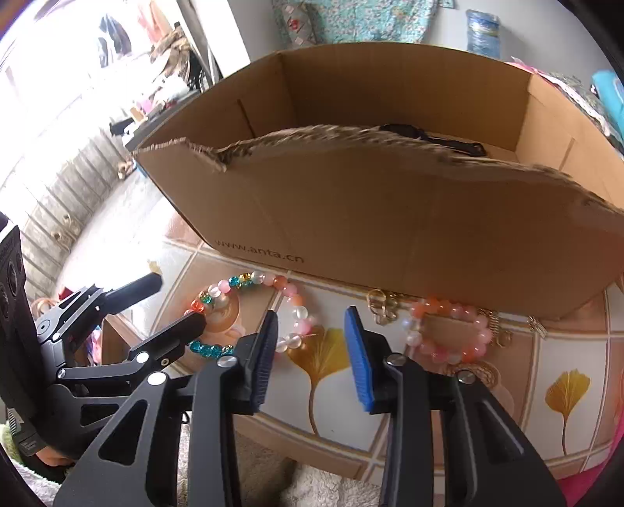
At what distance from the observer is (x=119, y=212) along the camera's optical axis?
135.8 cm

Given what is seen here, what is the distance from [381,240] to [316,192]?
0.037 metres

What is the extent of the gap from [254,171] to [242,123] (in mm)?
138

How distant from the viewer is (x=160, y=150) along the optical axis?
0.312 ft

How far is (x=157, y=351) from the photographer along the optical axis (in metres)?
0.102

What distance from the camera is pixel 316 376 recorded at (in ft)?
0.432

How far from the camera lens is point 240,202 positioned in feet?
0.372

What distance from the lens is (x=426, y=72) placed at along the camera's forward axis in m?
0.185

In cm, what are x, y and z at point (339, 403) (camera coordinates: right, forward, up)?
(1.7, 12.0, -8.5)

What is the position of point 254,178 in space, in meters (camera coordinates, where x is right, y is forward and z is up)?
(-0.023, 0.094, 0.032)

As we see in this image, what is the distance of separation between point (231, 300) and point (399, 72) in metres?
0.292

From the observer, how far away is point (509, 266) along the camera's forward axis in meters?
0.084

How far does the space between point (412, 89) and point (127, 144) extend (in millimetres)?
1433

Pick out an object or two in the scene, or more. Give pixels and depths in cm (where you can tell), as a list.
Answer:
- pink bead bracelet (449,332)
- box (390,218): 9.0 cm
- gold chain (384,306)

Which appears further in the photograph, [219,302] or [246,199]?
[219,302]

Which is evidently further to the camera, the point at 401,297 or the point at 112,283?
the point at 112,283

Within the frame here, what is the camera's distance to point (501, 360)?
0.105 meters

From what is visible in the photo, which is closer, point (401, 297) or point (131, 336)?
point (401, 297)
